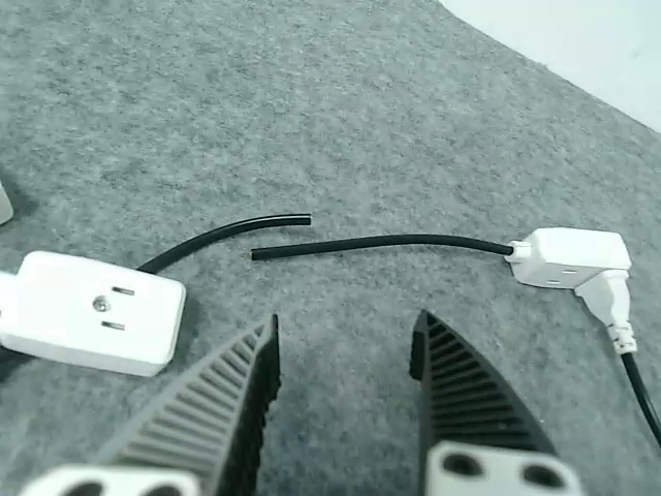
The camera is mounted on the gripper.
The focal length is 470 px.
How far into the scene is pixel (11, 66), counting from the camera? 19 cm
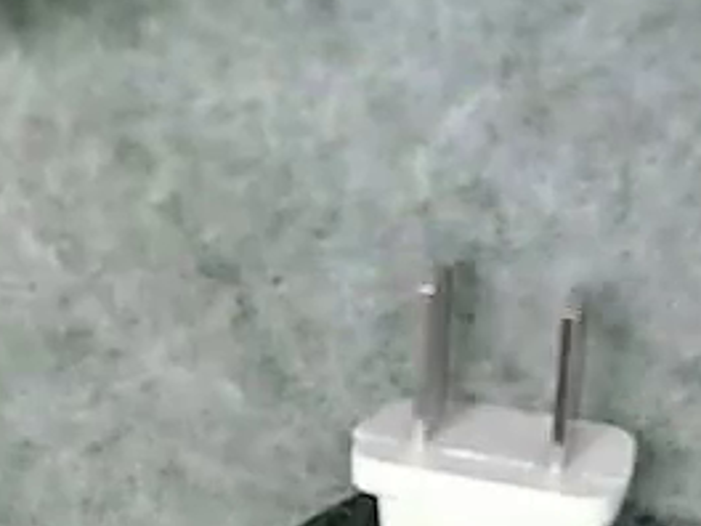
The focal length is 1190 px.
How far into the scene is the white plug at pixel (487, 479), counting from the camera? 11 cm
